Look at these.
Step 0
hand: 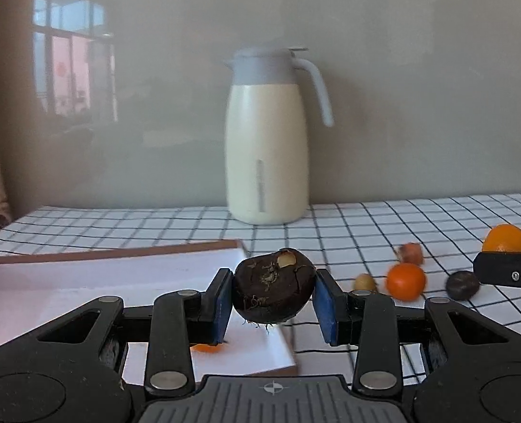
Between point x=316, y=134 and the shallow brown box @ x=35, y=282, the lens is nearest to the shallow brown box @ x=35, y=282.
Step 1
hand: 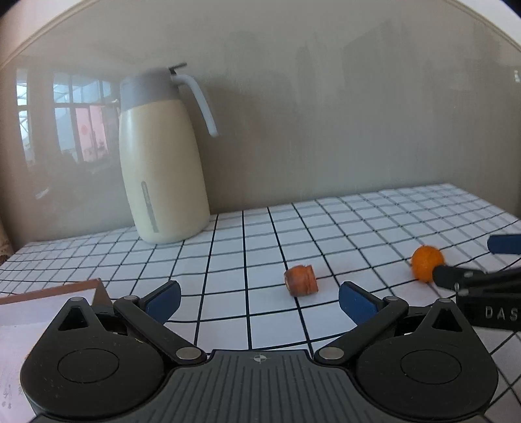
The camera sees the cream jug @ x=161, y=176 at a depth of 12.7 in.
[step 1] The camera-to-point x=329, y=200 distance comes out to 18.0 in.
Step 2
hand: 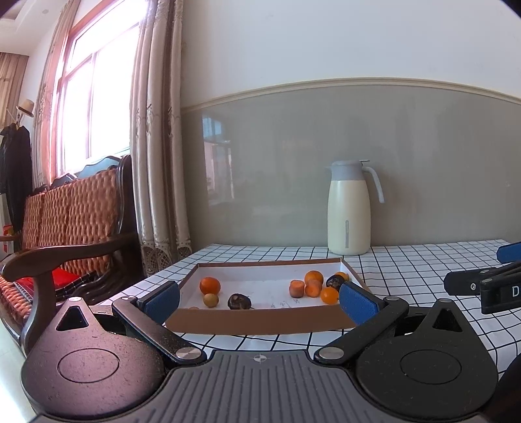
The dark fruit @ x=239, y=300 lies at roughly 15.9 in from the camera.
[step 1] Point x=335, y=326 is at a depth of 7.4 in.
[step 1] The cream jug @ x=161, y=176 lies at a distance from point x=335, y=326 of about 11.4 in.
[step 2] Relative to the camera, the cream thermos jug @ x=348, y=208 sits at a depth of 25.6 in.
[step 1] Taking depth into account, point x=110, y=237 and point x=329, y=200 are 17.2 in apart.
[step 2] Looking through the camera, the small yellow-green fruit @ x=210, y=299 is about 16.7 in away.
